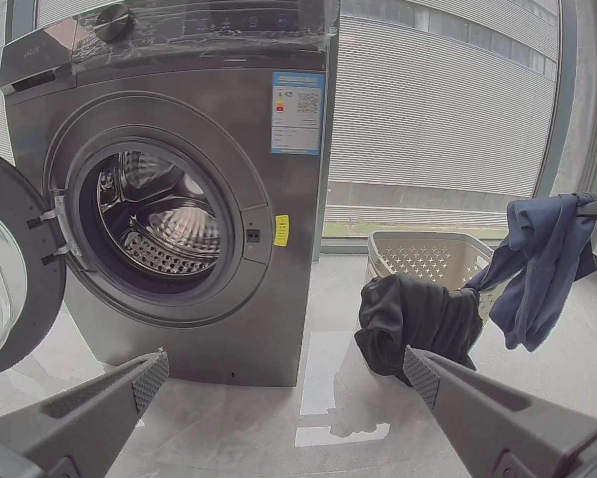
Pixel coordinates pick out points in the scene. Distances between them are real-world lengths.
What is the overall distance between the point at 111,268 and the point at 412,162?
1264mm

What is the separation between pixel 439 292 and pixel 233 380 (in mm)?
532

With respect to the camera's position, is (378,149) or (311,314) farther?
(378,149)

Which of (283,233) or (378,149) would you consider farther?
(378,149)

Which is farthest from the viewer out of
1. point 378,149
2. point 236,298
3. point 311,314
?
point 378,149

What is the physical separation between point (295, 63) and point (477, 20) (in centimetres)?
126.6

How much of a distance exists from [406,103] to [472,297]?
90.5 centimetres

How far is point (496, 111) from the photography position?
3.482 ft

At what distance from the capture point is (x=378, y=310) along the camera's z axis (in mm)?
511

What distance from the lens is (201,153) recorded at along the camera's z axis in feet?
1.118

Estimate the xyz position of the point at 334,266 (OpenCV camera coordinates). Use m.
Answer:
(0.169, 0.129, 1.185)

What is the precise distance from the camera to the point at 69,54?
0.767 feet

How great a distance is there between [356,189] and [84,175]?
1097 mm

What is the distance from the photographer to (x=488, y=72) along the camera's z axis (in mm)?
960

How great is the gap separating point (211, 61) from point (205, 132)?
3.79 inches

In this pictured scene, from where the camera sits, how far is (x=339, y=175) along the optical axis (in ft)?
3.861

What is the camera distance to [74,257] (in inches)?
16.68

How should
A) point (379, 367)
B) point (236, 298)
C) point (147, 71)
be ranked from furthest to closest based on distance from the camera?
point (379, 367)
point (236, 298)
point (147, 71)

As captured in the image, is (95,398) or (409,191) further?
(409,191)

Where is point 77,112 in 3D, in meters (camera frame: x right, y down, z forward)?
(-0.344, -0.196, 0.286)

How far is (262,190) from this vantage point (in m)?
0.371

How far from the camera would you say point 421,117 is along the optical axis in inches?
41.86

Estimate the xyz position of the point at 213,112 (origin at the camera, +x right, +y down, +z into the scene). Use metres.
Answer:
(-0.113, -0.170, 0.309)
